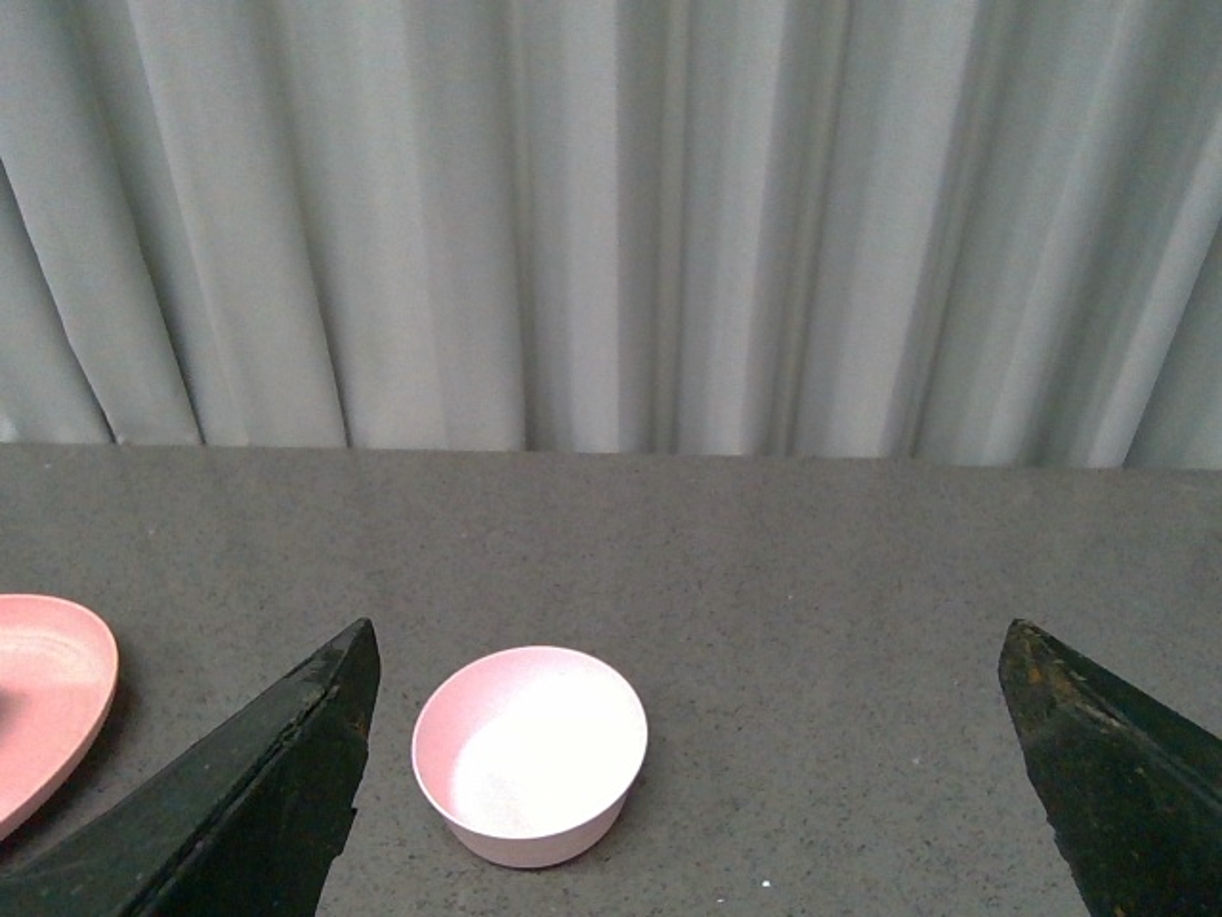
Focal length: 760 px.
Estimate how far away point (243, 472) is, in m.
0.706
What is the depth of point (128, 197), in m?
0.640
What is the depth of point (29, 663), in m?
0.489
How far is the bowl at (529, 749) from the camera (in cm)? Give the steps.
True size ≈ 12.3 cm
Edges: (452, 830), (613, 669)
Size in the image = √((613 − 452)² + (830 − 669)²) = 228 px
Depth = focal length × true size / size in the image = 760 × 12.3 / 228 = 41.0 cm
